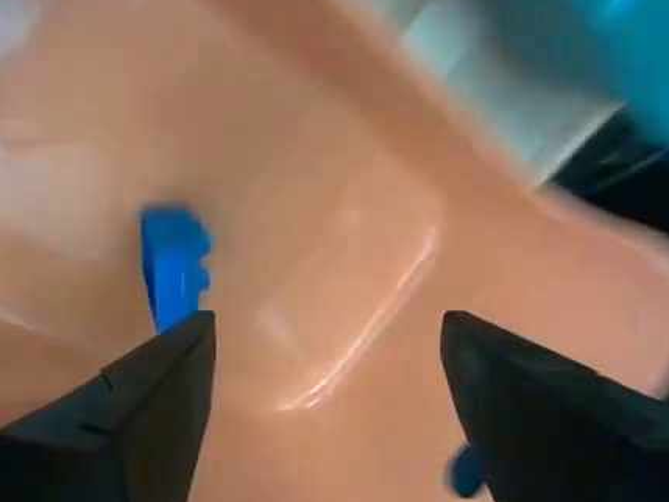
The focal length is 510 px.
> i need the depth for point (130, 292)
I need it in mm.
~209 millimeters
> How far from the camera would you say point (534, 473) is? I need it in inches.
~2.9 inches
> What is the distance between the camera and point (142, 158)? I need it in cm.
~19.4 centimeters
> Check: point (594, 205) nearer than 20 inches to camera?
Yep
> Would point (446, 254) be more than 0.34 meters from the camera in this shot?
Nope
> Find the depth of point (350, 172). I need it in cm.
~23.7 centimeters
